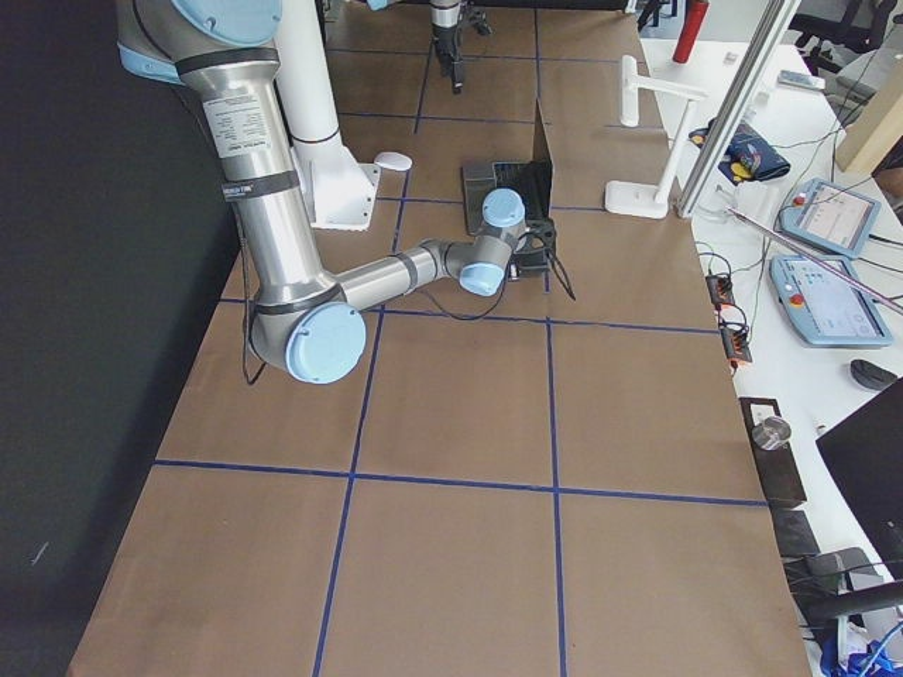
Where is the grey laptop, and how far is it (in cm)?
(532, 179), 151.8 cm
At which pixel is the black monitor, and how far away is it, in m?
(862, 454), 0.901 m
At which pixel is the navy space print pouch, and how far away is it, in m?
(745, 158), 1.724 m
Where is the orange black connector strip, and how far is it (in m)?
(737, 340), 1.283 m
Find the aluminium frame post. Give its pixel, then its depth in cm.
(765, 48), 105.3 cm
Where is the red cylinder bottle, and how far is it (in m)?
(693, 21), 2.009 m
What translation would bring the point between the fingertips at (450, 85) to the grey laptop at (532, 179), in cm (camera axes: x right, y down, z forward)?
23.8, 23.2, 9.3
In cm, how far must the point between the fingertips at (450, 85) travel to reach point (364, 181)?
35.1
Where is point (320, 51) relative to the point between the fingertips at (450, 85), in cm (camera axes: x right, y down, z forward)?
-28.3, 6.3, -29.0
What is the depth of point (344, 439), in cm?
106.6
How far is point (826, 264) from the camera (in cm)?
143.3
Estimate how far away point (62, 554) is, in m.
0.945
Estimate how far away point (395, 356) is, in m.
1.184
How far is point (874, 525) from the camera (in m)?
0.903
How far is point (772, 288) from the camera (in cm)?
142.1
